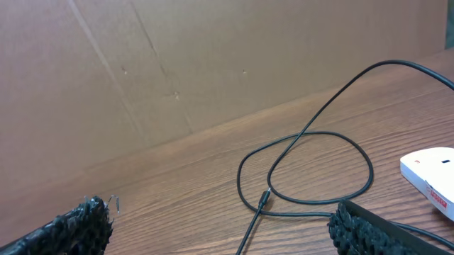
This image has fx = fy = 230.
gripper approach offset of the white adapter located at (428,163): 0.155 metres
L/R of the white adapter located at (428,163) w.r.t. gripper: right
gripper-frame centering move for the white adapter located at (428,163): 0.237 metres to the right, then 0.080 metres down
